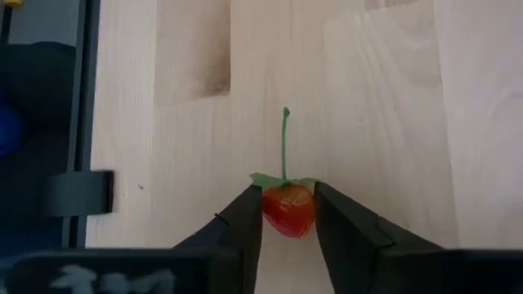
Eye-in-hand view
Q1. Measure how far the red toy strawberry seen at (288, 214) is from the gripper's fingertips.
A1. 0.9 centimetres

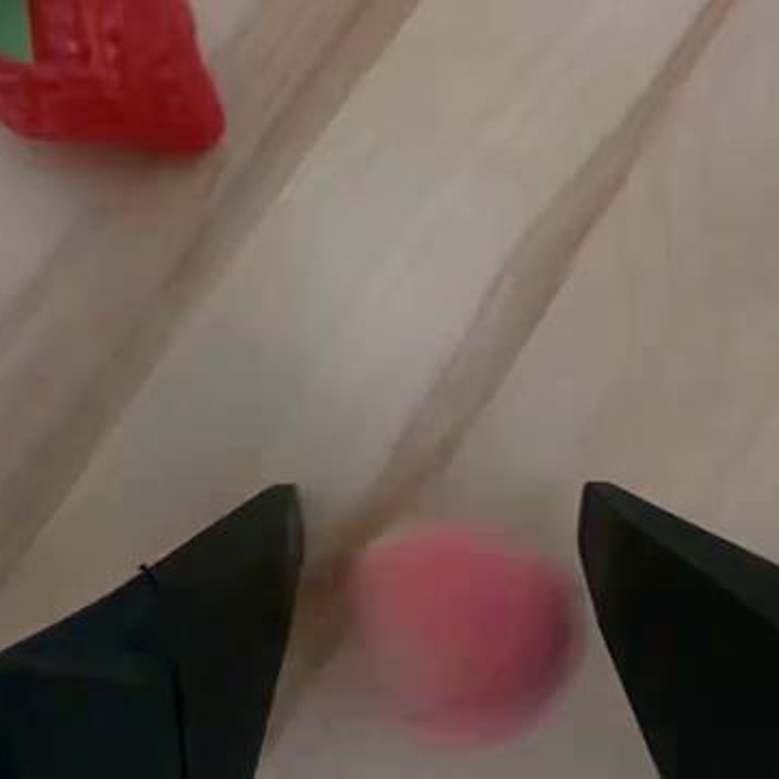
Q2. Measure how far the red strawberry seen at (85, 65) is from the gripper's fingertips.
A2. 7.7 centimetres

